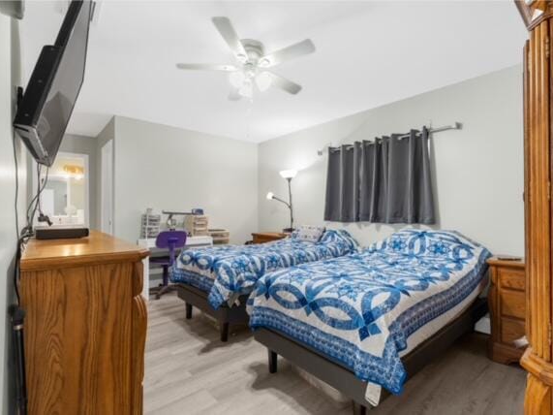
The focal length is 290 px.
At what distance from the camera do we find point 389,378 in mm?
1373

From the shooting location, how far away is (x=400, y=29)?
2148 millimetres

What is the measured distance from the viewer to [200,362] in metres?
2.23

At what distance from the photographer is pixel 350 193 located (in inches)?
157

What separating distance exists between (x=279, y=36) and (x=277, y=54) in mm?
237

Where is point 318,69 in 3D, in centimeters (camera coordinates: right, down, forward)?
(40, -132, 274)

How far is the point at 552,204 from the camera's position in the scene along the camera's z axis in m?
0.71

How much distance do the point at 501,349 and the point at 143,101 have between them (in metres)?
4.37

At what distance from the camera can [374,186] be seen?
3.64 meters

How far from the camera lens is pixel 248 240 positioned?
5.47 m

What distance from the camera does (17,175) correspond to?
1.10 m

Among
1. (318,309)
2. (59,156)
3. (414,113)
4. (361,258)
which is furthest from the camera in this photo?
(59,156)

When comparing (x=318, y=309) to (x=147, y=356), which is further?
(x=147, y=356)

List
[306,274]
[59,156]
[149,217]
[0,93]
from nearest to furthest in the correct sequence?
1. [0,93]
2. [306,274]
3. [149,217]
4. [59,156]

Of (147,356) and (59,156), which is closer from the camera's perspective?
(147,356)

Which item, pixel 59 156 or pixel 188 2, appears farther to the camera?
pixel 59 156

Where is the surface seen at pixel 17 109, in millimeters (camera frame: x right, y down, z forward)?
(-834, -317, 923)

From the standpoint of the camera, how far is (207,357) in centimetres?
231

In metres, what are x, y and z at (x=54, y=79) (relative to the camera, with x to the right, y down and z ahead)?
(-0.70, -0.40, 0.90)

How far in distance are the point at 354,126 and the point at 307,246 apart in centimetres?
183

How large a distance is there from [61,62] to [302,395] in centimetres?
208

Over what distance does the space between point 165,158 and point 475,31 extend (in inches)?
160

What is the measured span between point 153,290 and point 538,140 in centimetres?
440
